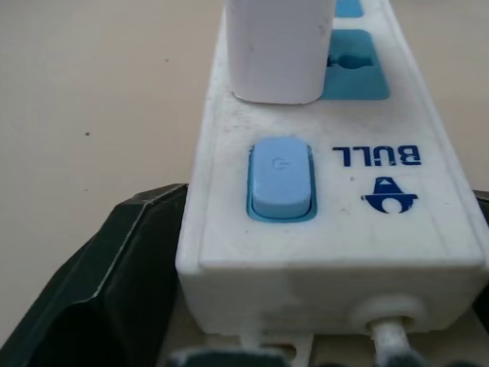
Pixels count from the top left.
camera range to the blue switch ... 7.3 centimeters
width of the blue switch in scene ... 1.3 centimeters
